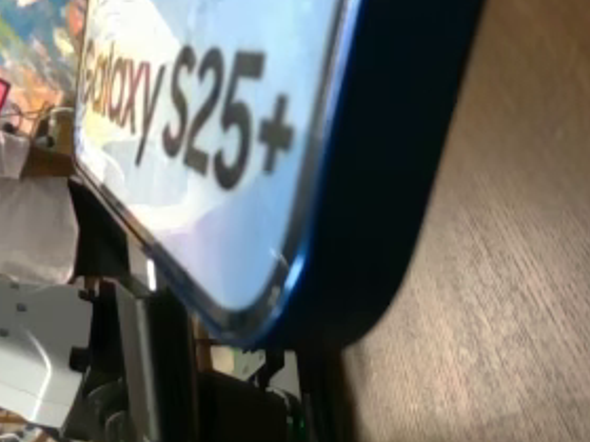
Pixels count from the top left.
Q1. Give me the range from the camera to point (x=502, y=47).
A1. Estimated at 474 millimeters.

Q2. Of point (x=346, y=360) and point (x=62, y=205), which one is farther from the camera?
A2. Looks like point (x=62, y=205).

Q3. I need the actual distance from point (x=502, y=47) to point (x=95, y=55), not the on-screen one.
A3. Estimated: 421 millimeters.

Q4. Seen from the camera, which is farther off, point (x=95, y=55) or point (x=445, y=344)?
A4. That's point (x=445, y=344).

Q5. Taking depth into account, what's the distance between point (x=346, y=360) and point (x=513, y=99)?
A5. About 189 millimeters apart.

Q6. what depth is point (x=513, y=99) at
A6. The camera is 443 millimeters from point (x=513, y=99).

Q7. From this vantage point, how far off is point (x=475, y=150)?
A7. It's roughly 448 millimeters from the lens.

